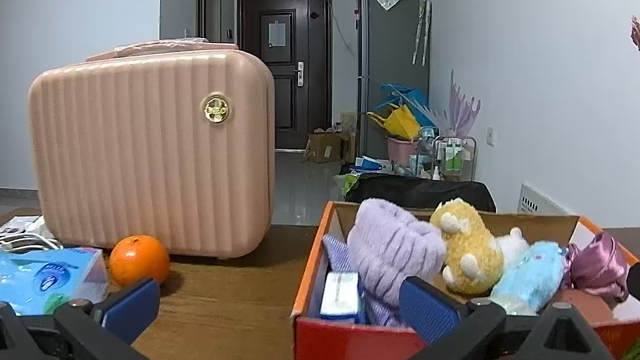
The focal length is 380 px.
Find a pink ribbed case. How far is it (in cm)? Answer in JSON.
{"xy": [130, 156], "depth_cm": 38.9}
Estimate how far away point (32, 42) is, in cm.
246.5
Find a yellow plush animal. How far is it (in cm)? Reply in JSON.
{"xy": [474, 260], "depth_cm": 31.9}
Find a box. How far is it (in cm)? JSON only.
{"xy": [323, 147], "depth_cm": 412.1}
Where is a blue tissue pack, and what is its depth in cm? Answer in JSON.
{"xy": [34, 281], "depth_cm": 26.5}
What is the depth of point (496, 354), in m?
0.082
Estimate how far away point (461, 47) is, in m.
1.979
